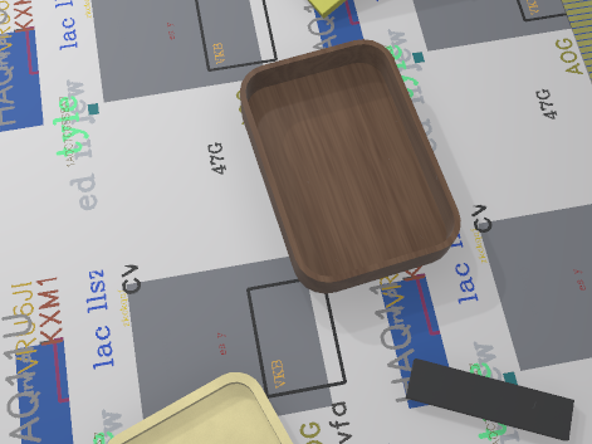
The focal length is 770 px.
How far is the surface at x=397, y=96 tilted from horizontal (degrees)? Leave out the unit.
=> 86
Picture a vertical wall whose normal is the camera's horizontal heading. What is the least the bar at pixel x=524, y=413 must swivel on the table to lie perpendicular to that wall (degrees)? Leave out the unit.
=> 80
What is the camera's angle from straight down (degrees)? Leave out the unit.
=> 21
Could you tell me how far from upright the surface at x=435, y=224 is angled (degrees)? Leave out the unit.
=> 89
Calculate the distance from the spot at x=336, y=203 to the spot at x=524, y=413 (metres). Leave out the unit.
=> 0.202
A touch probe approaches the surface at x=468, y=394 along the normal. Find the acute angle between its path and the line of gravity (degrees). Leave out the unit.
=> 0
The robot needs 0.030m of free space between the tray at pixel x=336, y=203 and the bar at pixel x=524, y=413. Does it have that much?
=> yes
